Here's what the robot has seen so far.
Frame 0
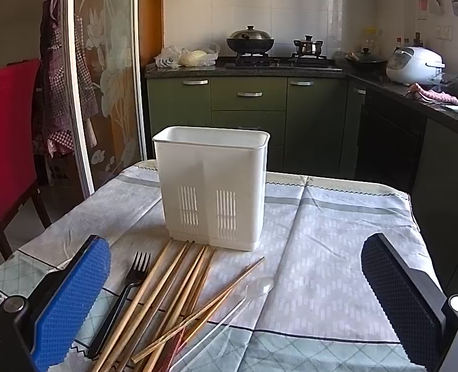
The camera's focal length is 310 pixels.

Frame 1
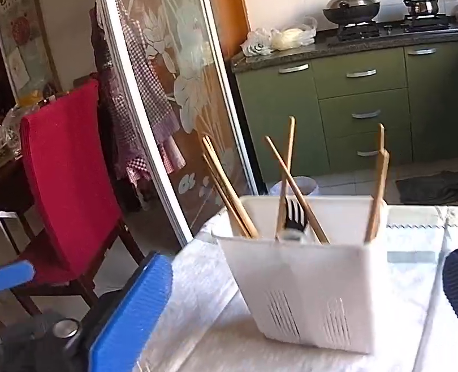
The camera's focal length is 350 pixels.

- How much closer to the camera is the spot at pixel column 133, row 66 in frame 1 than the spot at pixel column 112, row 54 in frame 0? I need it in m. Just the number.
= 0.322
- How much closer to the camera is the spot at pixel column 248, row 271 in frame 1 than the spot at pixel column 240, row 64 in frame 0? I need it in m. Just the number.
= 1.601
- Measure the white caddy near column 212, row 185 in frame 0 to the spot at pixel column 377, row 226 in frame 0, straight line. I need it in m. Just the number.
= 0.284
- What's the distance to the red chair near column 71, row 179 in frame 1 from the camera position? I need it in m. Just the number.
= 1.113
